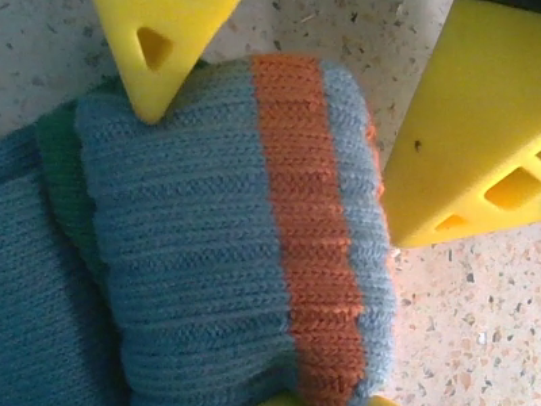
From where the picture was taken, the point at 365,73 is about 5.7 in away.
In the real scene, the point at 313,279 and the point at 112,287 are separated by 1.3 in, point to point.
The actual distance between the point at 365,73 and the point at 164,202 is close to 3.2 in.
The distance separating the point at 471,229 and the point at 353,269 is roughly 1.6 in.
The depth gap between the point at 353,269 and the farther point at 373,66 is 2.5 in.
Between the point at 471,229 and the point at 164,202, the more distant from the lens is the point at 471,229.
